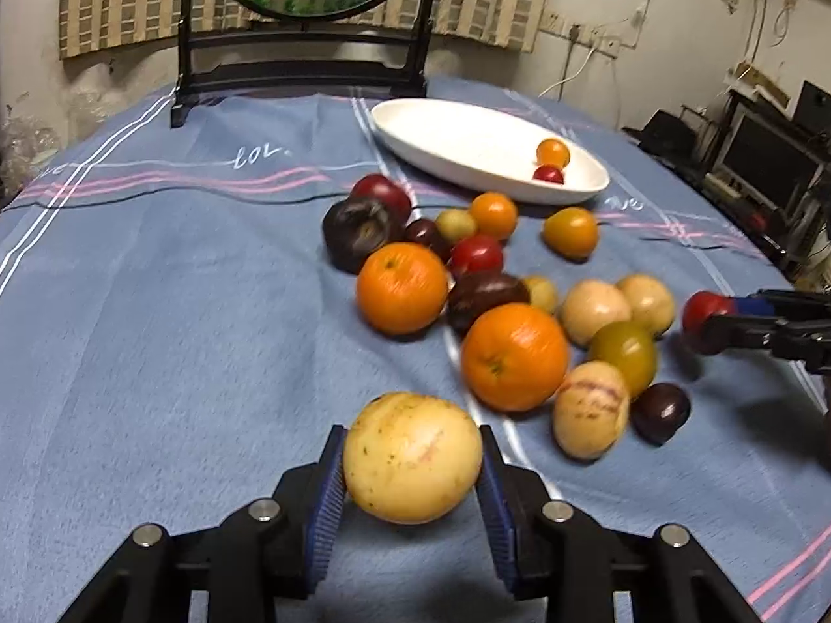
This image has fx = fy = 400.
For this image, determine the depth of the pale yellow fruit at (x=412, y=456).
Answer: 9.2 cm
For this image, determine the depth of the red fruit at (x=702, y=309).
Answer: 18.4 cm
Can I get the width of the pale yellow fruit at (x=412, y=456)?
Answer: 3.6 cm
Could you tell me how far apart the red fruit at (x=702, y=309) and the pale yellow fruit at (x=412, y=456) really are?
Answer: 19.4 cm
